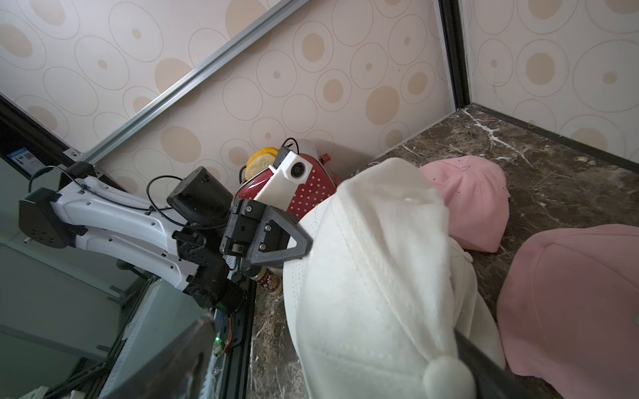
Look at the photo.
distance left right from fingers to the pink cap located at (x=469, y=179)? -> 9.6 in right
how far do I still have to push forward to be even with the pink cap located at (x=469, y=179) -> Roughly 11.0 in
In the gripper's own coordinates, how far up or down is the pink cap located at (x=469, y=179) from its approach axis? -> 1.9 in down
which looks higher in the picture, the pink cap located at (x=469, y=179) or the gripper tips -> The pink cap located at (x=469, y=179)
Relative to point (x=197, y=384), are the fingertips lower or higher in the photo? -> Higher
